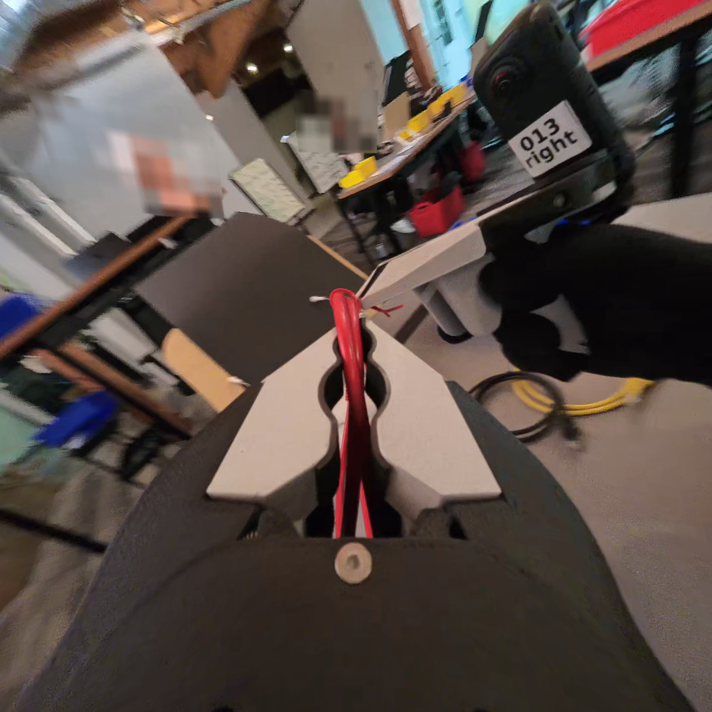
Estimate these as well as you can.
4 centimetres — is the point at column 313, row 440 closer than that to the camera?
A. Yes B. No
B.
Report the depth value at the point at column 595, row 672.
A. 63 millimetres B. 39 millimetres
B.
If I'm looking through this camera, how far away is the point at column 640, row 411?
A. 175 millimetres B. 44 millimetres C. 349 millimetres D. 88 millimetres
C.
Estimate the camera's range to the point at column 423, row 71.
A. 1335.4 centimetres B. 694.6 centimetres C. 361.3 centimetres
C.
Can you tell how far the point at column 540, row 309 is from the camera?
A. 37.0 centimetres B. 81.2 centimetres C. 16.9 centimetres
C.
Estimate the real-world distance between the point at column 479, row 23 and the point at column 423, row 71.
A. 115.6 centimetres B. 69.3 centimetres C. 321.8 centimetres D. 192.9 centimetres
A.
